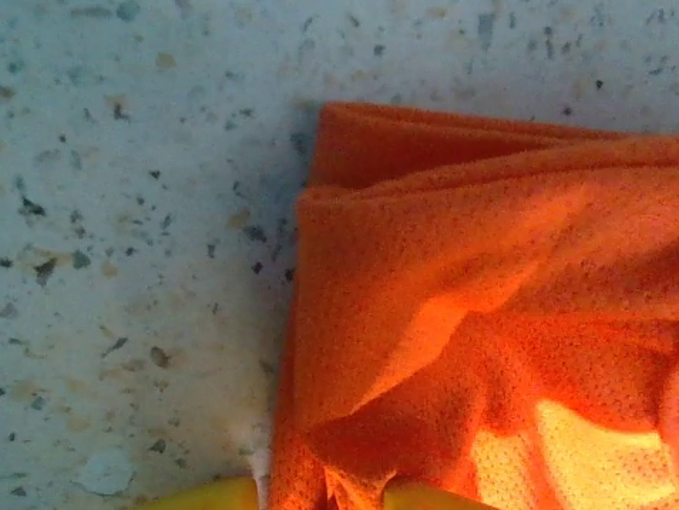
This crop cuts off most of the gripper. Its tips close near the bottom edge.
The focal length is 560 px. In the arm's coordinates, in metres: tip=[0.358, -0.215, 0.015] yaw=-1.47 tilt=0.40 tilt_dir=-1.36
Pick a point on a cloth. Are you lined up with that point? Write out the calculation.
Cloth: pixel (524, 326)
Spot straight below the gripper: (312, 504)
Gap right in the picture ~ 0.035 m
Gap up in the picture ~ 0.030 m
Picture right, in the arm's axes = (cos(yaw), sin(yaw)) = (cos(-1.47), sin(-1.47)) = (0.101, -0.995)
Picture up, in the arm's axes = (-sin(yaw), cos(yaw)) = (0.995, 0.101)
Move = gap right * picture right + gap up * picture up = 0.035 * (0.101, -0.995) + 0.030 * (0.995, 0.101) = (0.033, -0.032) m
New position = tip + move = (0.358, -0.215) + (0.033, -0.032) = (0.391, -0.247) m
Distance to move = sqrt(0.033**2 + (-0.032)**2) = 0.046 m
Lined up (within 0.02 m)? 0.046 >= 0.02, so no
